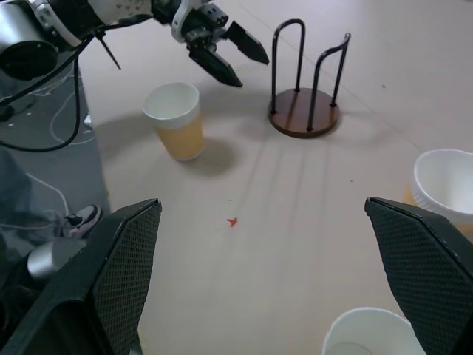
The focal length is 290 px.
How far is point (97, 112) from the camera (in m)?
0.490
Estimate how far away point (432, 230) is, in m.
0.071
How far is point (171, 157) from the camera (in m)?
0.410
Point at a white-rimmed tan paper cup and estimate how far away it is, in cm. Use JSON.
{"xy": [171, 106], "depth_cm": 38.5}
